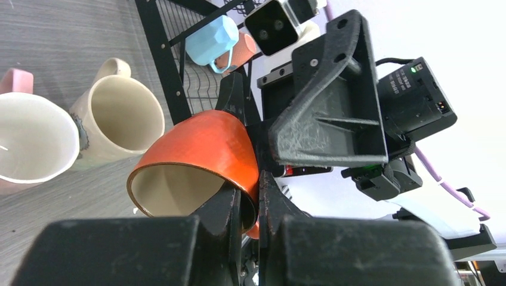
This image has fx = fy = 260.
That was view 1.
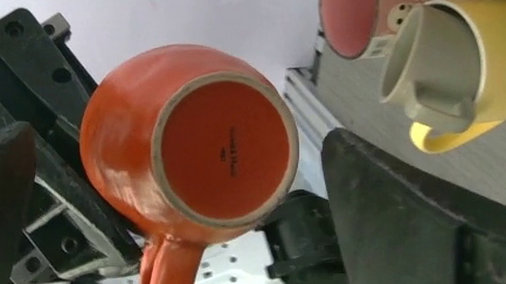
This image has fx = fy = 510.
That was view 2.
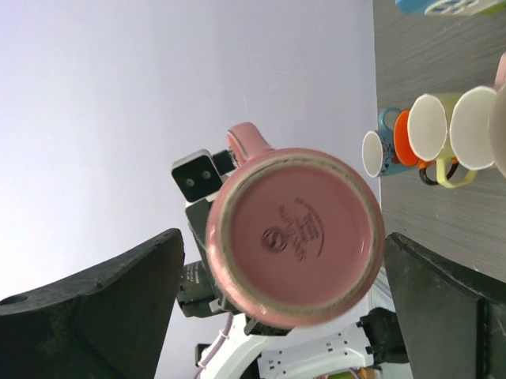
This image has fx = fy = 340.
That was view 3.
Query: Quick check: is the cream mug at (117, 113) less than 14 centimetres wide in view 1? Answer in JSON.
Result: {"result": true}
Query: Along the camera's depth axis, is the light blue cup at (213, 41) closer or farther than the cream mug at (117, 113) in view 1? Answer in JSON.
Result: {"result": "farther"}
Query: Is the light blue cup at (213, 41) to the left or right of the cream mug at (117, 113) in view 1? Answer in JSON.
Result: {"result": "right"}
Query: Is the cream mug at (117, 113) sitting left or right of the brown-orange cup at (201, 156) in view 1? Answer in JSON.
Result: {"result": "left"}
